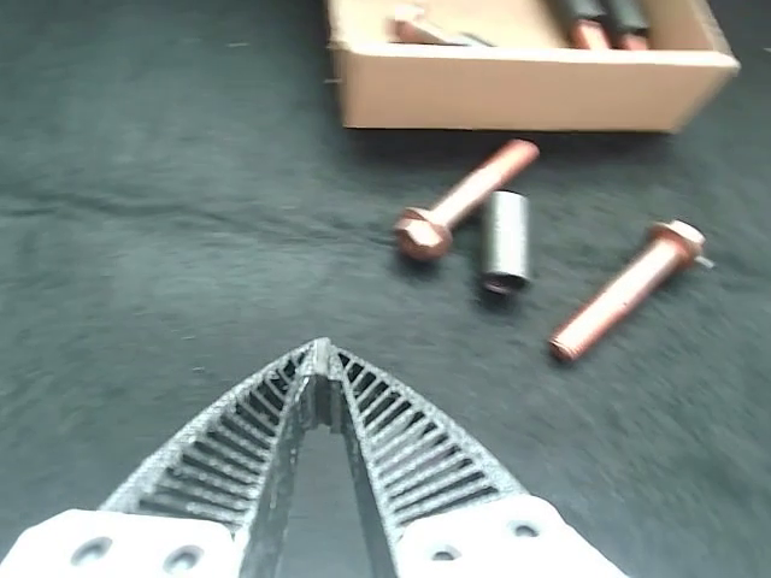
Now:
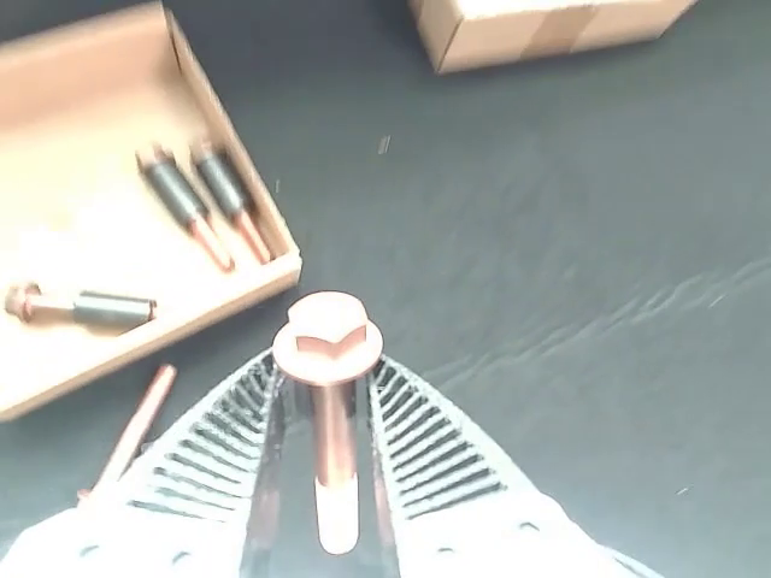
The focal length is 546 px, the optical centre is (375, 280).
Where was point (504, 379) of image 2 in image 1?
out of view
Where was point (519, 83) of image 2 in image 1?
out of view
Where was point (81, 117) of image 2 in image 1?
out of view
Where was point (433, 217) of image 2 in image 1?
out of view
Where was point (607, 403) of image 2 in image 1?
out of view
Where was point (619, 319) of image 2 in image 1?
out of view
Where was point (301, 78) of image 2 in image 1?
out of view
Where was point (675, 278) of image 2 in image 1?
out of view
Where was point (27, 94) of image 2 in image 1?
out of view
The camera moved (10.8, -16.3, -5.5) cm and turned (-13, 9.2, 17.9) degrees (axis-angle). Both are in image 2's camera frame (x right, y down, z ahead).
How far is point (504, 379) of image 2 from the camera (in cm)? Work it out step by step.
Match in image 1: out of view, so can't triangulate
Depth ≈ 30.4 cm
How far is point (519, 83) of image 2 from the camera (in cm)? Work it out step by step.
Match in image 1: out of view, so can't triangulate
Depth ≈ 35.9 cm
